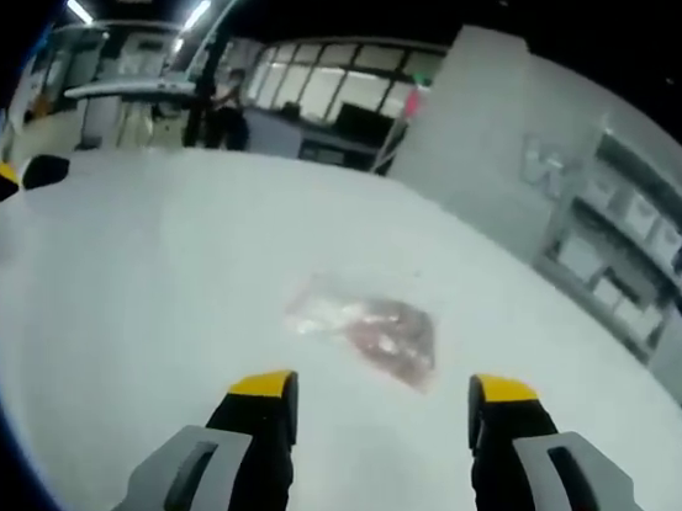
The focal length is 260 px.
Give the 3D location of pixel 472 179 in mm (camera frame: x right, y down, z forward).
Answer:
(1290, -770, 2271)

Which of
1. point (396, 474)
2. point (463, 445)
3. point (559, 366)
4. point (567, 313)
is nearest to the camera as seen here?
point (396, 474)

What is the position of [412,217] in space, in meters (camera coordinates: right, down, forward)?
(0.171, -0.093, 0.607)

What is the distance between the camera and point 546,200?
184.7 cm

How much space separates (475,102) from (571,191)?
141.6 cm

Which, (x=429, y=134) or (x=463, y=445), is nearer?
(x=463, y=445)

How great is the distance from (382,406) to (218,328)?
12.2cm

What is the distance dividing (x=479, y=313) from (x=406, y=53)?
13.417ft

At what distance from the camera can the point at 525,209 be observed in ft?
3.230

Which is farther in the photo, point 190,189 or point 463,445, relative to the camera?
point 190,189

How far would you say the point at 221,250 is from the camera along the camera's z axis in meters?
0.233

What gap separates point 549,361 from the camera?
0.848 feet

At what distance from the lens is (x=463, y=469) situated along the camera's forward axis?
0.114m

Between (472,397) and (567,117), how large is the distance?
2882mm

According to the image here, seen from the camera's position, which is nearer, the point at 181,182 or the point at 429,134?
the point at 181,182

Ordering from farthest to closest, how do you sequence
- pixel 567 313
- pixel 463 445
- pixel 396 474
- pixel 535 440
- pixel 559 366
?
1. pixel 567 313
2. pixel 559 366
3. pixel 463 445
4. pixel 396 474
5. pixel 535 440

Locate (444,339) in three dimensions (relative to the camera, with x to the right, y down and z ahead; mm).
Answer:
(103, 86, 239)

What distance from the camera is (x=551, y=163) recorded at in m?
1.745

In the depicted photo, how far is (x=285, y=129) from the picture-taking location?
6.567ft

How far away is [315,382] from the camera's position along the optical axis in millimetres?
154

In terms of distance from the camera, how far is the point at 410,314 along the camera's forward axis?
217mm

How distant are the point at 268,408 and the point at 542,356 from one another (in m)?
0.369

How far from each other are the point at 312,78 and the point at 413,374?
504.9cm
